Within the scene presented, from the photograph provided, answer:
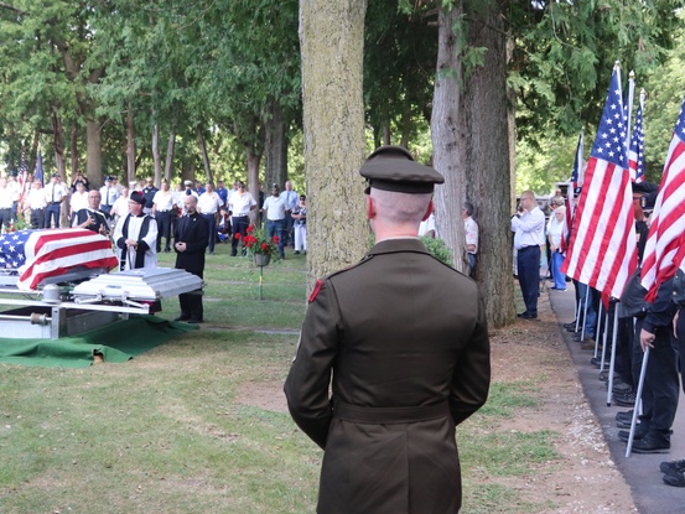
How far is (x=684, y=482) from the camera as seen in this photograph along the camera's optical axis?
8.26 meters

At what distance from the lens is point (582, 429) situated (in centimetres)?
1024

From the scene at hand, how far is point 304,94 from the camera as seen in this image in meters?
12.0

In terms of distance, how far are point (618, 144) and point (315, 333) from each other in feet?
25.0

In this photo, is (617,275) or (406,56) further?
(406,56)

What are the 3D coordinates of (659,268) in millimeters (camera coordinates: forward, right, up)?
(8872, 2521, -87)

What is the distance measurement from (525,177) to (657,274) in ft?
219

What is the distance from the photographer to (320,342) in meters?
3.75

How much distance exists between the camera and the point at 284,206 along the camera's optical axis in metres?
31.7

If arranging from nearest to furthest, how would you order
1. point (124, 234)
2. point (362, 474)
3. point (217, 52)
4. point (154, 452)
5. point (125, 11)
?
point (362, 474)
point (154, 452)
point (124, 234)
point (217, 52)
point (125, 11)

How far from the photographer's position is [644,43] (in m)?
13.2

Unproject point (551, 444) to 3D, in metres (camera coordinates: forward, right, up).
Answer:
(9.59, 1.79, -1.60)

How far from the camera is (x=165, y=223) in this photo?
3226cm

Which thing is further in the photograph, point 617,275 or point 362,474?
point 617,275

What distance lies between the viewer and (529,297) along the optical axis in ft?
62.5

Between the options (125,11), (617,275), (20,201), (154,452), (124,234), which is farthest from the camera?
(20,201)

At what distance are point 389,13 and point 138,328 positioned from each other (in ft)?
19.9

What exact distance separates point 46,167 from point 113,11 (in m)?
35.8

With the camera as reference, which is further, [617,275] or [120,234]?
[120,234]

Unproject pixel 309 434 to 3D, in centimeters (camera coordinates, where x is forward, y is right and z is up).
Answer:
(405, -12, -65)

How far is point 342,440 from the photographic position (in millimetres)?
3868

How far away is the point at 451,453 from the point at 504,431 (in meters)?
6.25

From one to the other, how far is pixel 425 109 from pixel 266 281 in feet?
17.4
